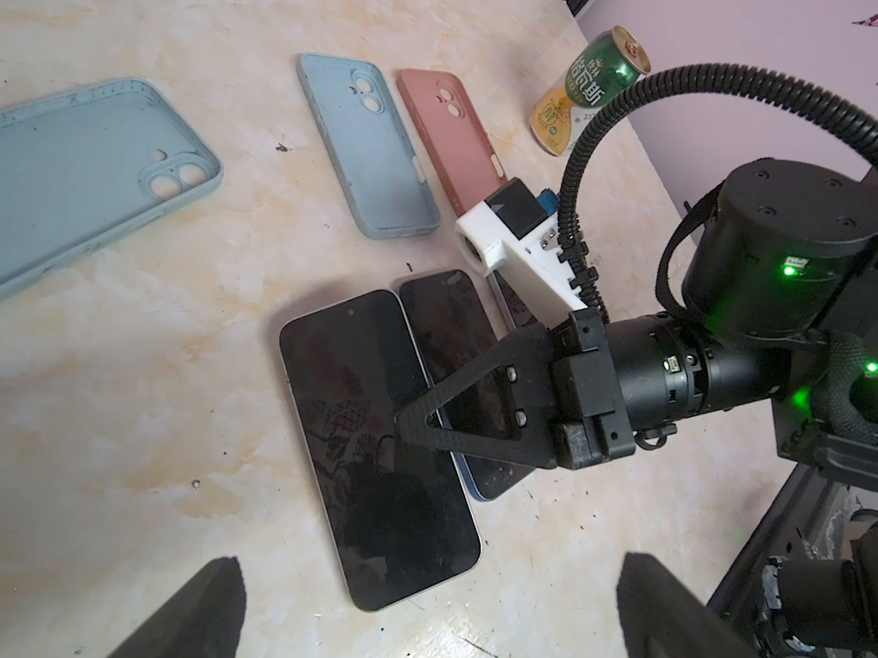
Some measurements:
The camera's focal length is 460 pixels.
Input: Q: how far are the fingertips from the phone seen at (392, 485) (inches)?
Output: Estimated at 6.6 inches.
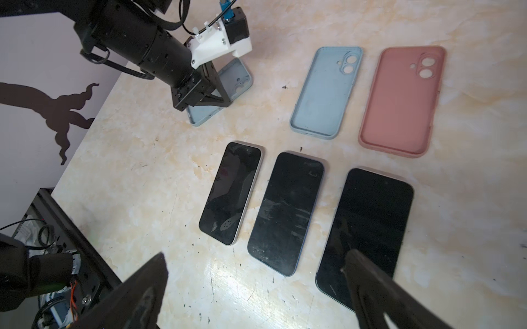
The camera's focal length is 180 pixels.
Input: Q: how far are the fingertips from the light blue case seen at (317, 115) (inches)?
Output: Estimated at 9.5 inches.
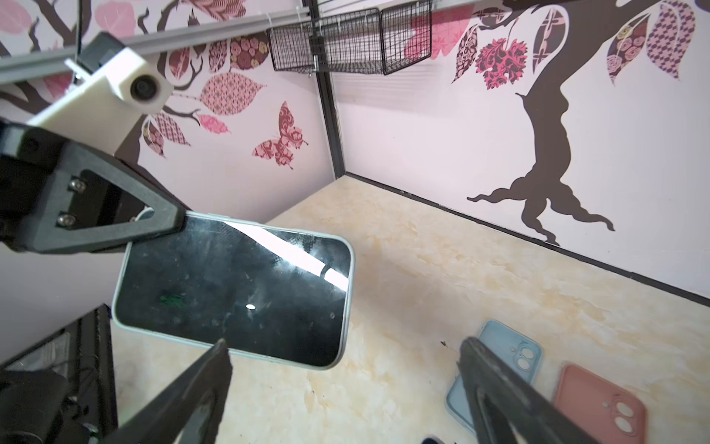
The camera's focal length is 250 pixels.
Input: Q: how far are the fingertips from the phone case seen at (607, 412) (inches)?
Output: Estimated at 15.6 inches.
